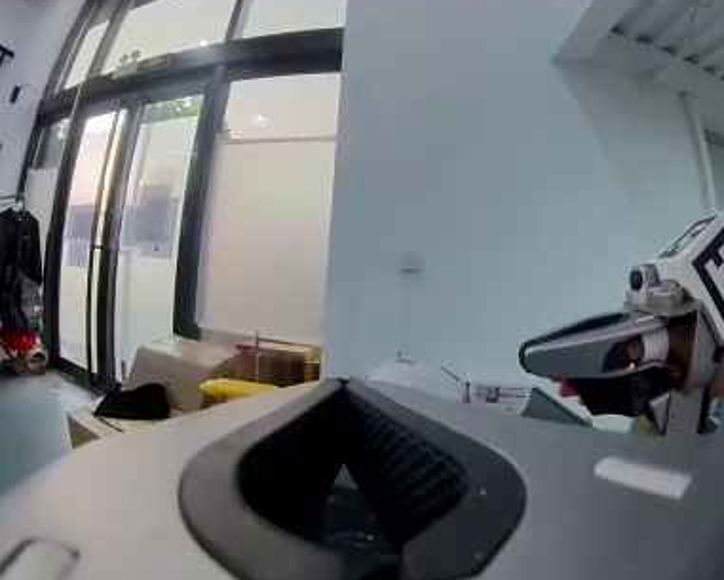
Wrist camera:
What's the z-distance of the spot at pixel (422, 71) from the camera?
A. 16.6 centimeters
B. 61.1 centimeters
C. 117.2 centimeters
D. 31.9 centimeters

C

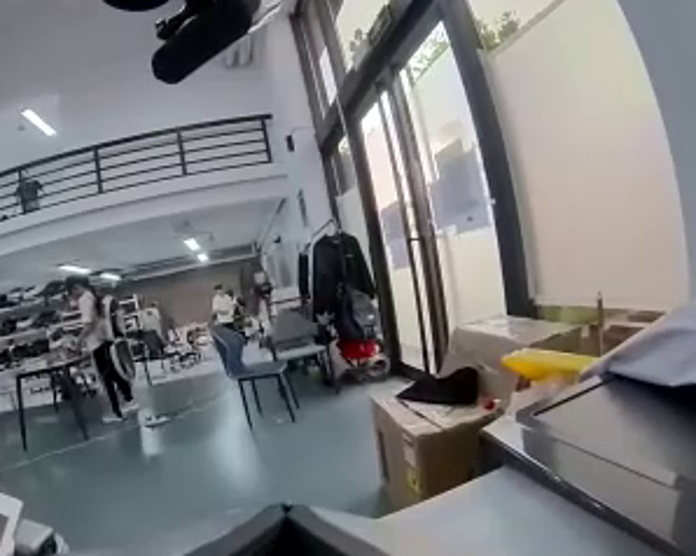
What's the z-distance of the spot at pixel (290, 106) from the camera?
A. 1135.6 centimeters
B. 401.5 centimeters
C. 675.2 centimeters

B

